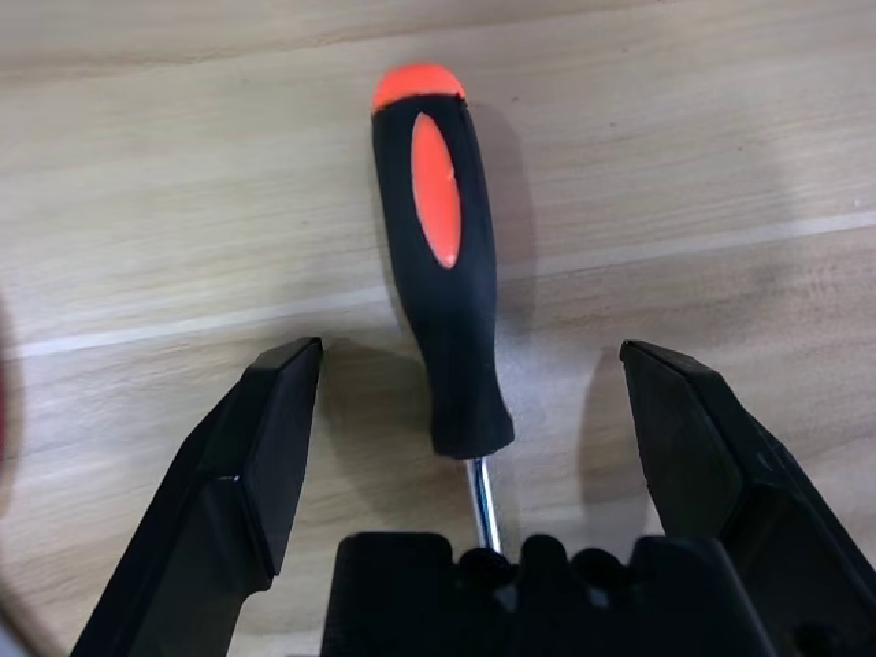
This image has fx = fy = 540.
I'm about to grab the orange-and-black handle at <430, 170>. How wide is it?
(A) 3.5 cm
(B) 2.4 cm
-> B
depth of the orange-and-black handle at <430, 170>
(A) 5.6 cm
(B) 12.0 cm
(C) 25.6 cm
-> B
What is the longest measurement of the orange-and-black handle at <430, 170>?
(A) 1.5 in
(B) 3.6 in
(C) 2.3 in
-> B
